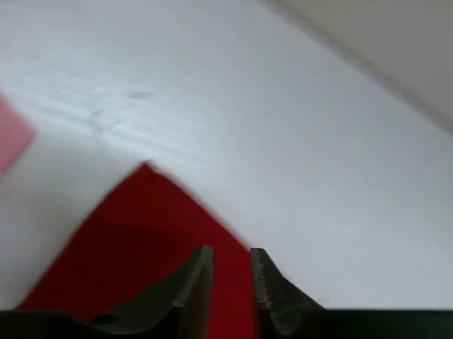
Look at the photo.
Distance from the jaw tips to the cloth near (148, 224) along the approach axis? Give it in millimetres. Leave out the unit.
=> 38
left or right to line up w/ the cloth near (148, 224)?
=> left
